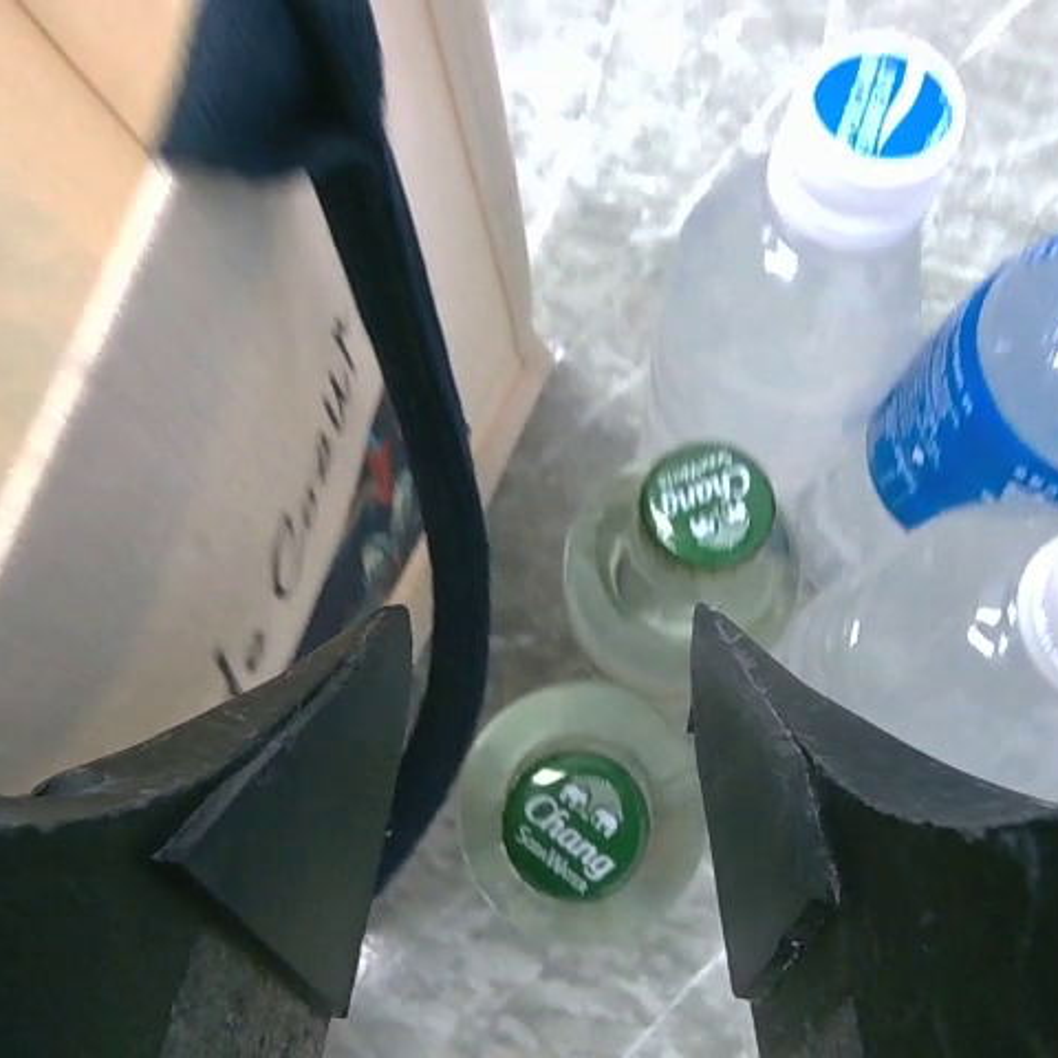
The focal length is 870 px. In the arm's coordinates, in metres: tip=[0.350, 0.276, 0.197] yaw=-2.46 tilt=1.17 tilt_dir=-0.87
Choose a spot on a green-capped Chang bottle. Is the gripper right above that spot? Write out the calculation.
Green-capped Chang bottle: at (684, 534)
Spot straight below the gripper: (568, 677)
Error right in the image ≈ 0.025 m
Error up in the image ≈ 0.022 m
Image right, in the arm's axes = (cos(yaw), sin(yaw)) = (cos(-2.46), sin(-2.46)) = (-0.777, -0.630)
Image up, in the arm's axes = (-sin(yaw), cos(yaw)) = (0.630, -0.777)
Move = error right · image right + error up · image up = 0.025 · (-0.777, -0.630) + 0.022 · (0.630, -0.777) = (-0.006, -0.033) m
Target = tip + move = (0.350, 0.276) + (-0.006, -0.033) = (0.344, 0.243) m
Length of the move = √((-0.006)² + (-0.033)²) = 0.034 m
Lined up (within 0.02 m)? 0.034 ≥ 0.02, so no
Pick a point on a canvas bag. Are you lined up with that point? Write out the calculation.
Canvas bag: at (126, 441)
Spot straight below the gripper: (568, 677)
Error right in the image ≈ -0.039 m
Error up in the image ≈ 0.008 m
Image right, in the arm's axes = (cos(yaw), sin(yaw)) = (cos(-2.46), sin(-2.46)) = (-0.777, -0.630)
Image up, in the arm's axes = (-sin(yaw), cos(yaw)) = (0.630, -0.777)
Move = error right · image right + error up · image up = -0.039 · (-0.777, -0.630) + 0.008 · (0.630, -0.777) = (0.035, 0.018) m
Target = tip + move = (0.350, 0.276) + (0.035, 0.018) = (0.385, 0.294) m
Length of the move = √(0.035² + 0.018²) = 0.039 m
Lined up (within 0.02 m)? 0.039 ≥ 0.02, so no
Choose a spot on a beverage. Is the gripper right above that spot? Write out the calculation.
Beverage: at (787, 331)
Spot straight below the gripper: (568, 677)
Error right in the image ≈ 0.050 m
Error up in the image ≈ 0.071 m
Image right, in the arm's axes = (cos(yaw), sin(yaw)) = (cos(-2.46), sin(-2.46)) = (-0.777, -0.630)
Image up, in the arm's axes = (-sin(yaw), cos(yaw)) = (0.630, -0.777)
Move = error right · image right + error up · image up = 0.050 · (-0.777, -0.630) + 0.071 · (0.630, -0.777) = (0.006, -0.087) m
Target = tip + move = (0.350, 0.276) + (0.006, -0.087) = (0.356, 0.189) m
Length of the move = √(0.006² + (-0.087)²) = 0.087 m
Lined up (within 0.02 m)? 0.087 ≥ 0.02, so no
